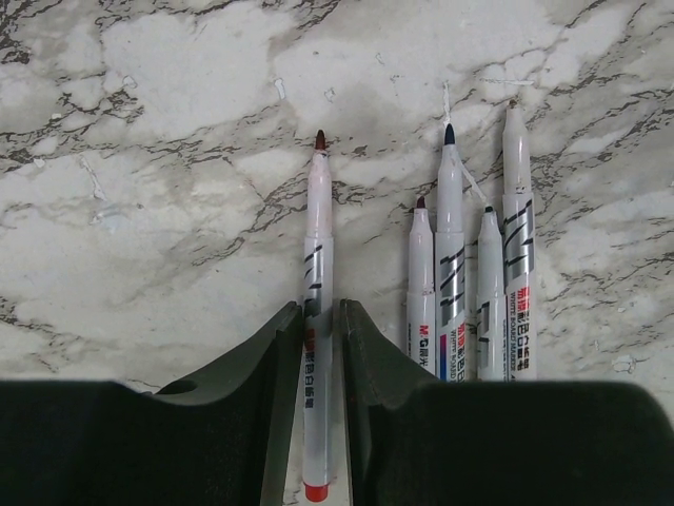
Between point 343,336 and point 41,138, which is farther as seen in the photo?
point 41,138

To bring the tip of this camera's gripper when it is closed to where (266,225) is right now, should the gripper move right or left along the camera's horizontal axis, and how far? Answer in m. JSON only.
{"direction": "left", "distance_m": 0.019}

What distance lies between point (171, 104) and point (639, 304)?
0.183m

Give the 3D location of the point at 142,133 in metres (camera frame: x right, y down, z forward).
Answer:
(-0.069, -0.044, 0.143)

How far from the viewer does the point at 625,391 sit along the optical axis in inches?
1.35

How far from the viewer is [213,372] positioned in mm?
83

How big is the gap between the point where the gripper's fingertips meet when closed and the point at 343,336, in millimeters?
29

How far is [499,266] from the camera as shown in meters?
0.143

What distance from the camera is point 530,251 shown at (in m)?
0.139

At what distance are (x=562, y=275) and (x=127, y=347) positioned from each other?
164mm

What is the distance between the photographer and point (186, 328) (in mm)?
154

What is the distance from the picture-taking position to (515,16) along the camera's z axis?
5.38 inches

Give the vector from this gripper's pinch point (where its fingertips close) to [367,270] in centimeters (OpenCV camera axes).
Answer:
(1.7, -1.4, 0.1)

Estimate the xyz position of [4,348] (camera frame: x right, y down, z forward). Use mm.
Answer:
(-128, 34, 156)

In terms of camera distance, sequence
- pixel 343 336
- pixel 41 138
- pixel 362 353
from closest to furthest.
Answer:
pixel 362 353
pixel 343 336
pixel 41 138

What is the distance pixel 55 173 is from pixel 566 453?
6.74 inches

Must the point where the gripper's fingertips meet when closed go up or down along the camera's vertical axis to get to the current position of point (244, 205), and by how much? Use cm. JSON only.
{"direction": "up", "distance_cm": 3.7}

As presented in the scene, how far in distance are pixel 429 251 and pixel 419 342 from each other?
0.032 meters

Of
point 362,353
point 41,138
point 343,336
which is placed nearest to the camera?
point 362,353

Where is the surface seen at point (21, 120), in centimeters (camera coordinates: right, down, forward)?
(-11.2, -4.8, 14.3)

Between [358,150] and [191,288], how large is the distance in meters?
0.079

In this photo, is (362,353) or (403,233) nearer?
(362,353)

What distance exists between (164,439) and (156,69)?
0.447 feet

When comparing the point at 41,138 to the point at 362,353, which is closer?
the point at 362,353

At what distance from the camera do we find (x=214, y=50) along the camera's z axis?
139 millimetres

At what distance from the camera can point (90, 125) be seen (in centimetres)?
14.3

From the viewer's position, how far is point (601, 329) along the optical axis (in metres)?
0.153
